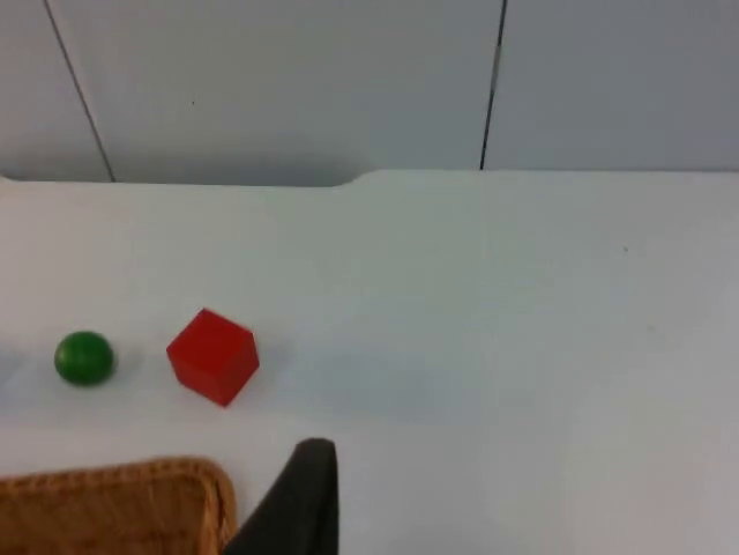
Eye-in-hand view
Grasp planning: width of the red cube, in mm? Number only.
62
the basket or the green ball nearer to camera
basket
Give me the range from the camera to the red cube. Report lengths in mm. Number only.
529
